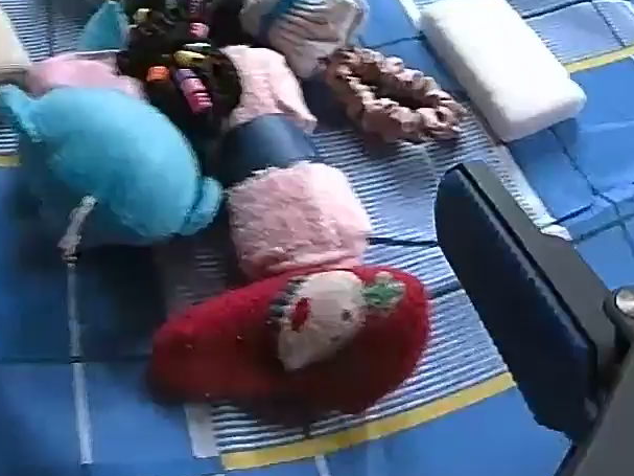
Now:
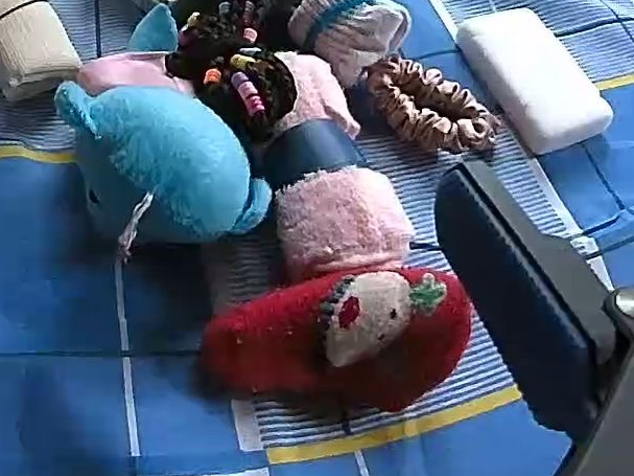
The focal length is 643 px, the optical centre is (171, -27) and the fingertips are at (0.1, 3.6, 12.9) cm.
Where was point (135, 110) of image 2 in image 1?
[71, 112]
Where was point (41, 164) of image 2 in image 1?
out of view
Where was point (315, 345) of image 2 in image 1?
[268, 348]
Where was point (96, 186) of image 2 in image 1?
[39, 190]
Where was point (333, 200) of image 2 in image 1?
[283, 198]
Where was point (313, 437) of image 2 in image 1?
[271, 442]
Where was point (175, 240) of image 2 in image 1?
[123, 242]
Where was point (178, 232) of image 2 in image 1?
[124, 235]
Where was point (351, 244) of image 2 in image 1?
[302, 242]
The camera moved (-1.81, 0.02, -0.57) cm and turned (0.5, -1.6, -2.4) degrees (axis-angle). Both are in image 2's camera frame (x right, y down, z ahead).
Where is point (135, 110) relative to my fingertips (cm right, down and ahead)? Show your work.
Match in image 1: (71, 112)
Lens distortion: small
Corrected for the turn = (71, 112) rotated by (-0.5, 1.6, 2.4) degrees = (83, 113)
Parallax in x = 83 - 135 = -52 px
Pixels from centre = 83 - 171 = -88 px
Depth = (focal length * move right - pixels from centre * move ahead) / parallax = (643 * (-1.81) - (-88) * (-0.57)) / (-52) = (-1163.83 - 50.16) / (-52) = -1213.99 / (-52) = 23.3 cm
Right of the camera = (x - centre x) * depth / focal length = (135 - 171) * 23.3 / 643 = -1.3 cm
Down from the camera = (y - centre y) * depth / focal length = (110 - (-27)) * 23.3 / 643 = 5.0 cm
Offset = (right, down, depth) - fingertips = (-1.3, 5.0, 23.3) - (0.1, 3.6, 12.9) = (-1.4, 1.4, 10.4) cm
Would closing now pinch that exact spot? no
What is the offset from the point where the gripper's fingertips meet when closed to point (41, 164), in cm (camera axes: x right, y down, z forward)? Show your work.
Match in image 1: out of view, so can't triangulate
Depth ~ 29.1 cm
Right of the camera ~ -6.2 cm
Down from the camera ~ 9.1 cm
Offset = (right, down, depth) - fingertips = (-6.2, 9.1, 29.1) - (0.1, 3.6, 12.9) = (-6.3, 5.5, 16.2) cm
Would closing now pinch that exact spot? no
